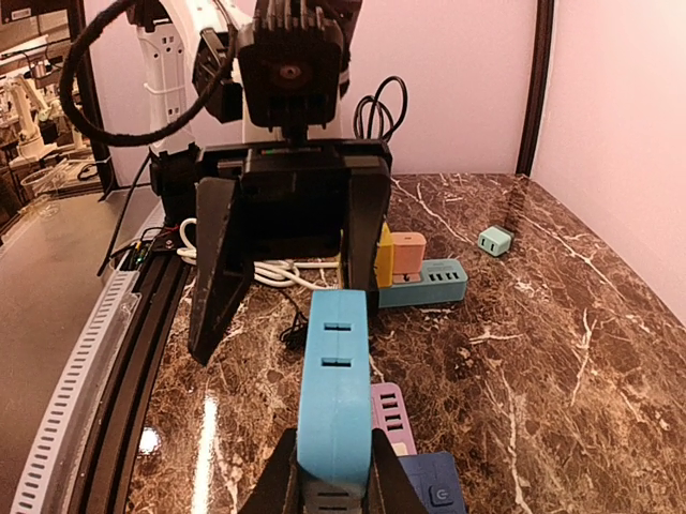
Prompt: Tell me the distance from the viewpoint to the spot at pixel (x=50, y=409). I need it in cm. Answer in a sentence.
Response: The spot at pixel (x=50, y=409) has a depth from the camera of 29.1 cm.

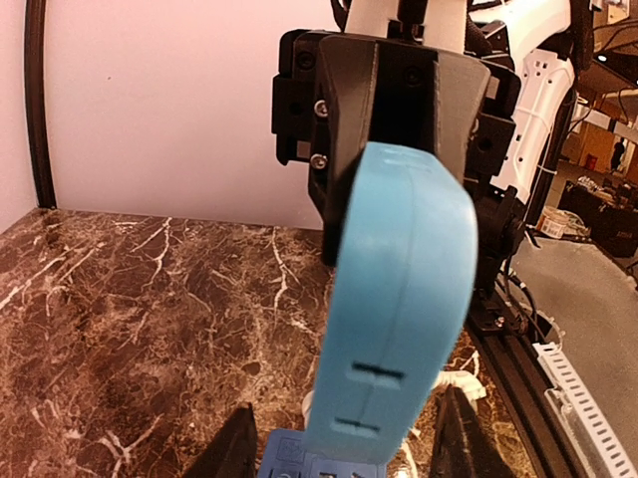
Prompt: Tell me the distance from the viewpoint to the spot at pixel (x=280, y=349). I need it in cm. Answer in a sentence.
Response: The spot at pixel (x=280, y=349) has a depth from the camera of 31.8 cm.

